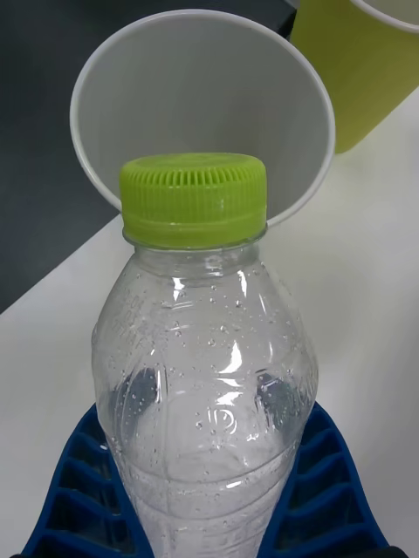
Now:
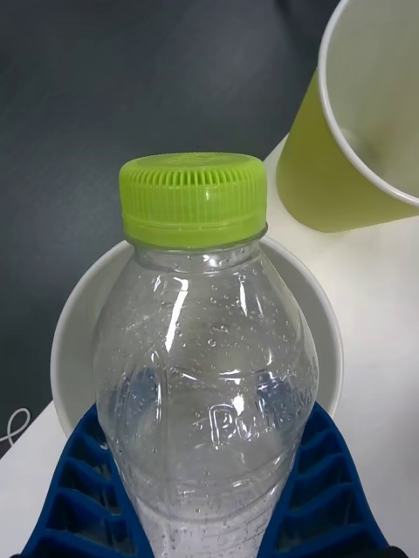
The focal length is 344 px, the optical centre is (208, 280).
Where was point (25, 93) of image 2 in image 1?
[62, 29]
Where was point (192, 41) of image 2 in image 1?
[208, 5]
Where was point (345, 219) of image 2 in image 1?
[336, 106]
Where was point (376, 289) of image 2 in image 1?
[367, 205]
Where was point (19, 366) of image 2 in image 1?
[19, 247]
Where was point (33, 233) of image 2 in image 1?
[52, 135]
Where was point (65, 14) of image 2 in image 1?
out of view
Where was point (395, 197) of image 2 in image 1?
[378, 18]
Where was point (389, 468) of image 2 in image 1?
[385, 376]
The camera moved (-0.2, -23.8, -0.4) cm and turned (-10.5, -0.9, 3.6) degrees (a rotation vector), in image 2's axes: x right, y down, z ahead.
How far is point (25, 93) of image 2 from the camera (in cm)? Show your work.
In image 1: (62, 29)
Lens distortion: too large to triangulate
Depth ~ 50.1 cm
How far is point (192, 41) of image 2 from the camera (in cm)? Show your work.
In image 1: (208, 5)
Lens distortion: too large to triangulate
Depth ~ 51.5 cm
